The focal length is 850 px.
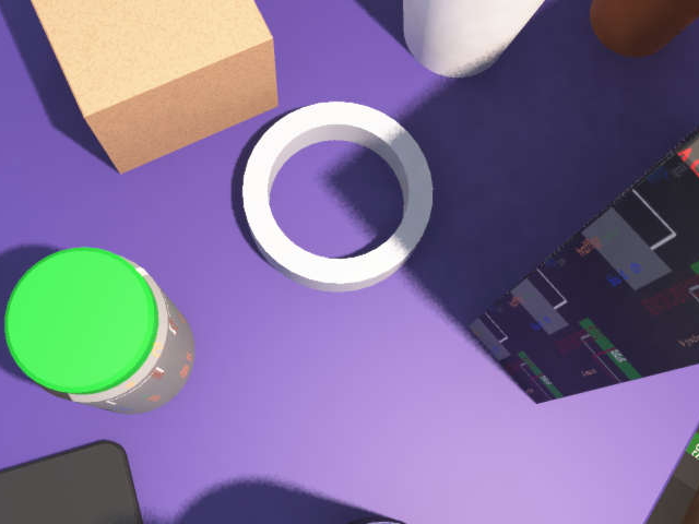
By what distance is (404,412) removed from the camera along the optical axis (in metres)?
0.46

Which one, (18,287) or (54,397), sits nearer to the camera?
(18,287)

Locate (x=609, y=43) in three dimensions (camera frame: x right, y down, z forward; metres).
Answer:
(0.154, -0.130, 0.504)

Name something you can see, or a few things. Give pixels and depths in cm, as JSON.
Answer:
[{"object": "jar", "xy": [98, 332], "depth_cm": 33.9}]

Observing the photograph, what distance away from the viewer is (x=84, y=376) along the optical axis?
335mm

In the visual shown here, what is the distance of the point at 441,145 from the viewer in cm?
49.1

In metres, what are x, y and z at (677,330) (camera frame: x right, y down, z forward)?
(0.102, 0.021, 0.266)

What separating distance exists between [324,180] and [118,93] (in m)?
0.13

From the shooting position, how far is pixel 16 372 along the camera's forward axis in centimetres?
45.0

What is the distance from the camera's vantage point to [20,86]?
0.49 metres

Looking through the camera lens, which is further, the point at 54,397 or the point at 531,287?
the point at 54,397

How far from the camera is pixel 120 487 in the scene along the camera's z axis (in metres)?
0.43

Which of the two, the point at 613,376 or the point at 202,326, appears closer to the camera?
the point at 613,376

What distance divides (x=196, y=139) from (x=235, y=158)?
0.080ft

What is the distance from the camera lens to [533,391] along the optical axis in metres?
0.45

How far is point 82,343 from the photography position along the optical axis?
33.8 cm

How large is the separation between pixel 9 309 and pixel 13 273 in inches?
5.15

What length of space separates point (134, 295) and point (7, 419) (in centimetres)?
15.3
